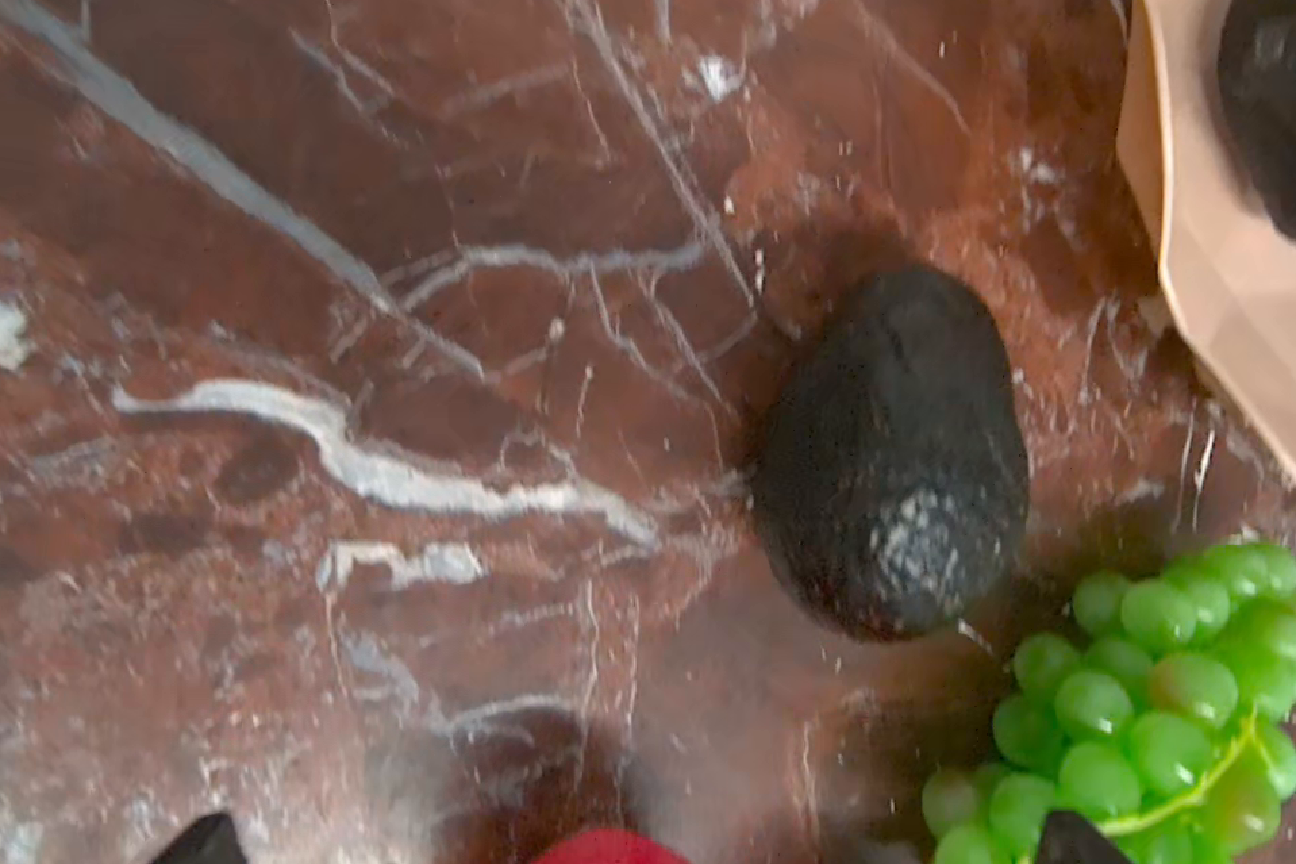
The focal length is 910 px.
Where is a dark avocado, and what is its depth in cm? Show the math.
Pixel: (889, 476)
Endpoints: (752, 481), (1019, 431)
Apparent size = sqrt((1019 - 752)**2 + (481 - 431)**2) = 272 px
True size ~ 6.2 cm
Depth = focal length * true size / apparent size = 910 * 6.2 / 272 = 20.7 cm
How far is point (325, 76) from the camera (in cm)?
21.0
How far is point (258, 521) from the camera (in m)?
0.200
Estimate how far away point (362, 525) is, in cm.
20.8
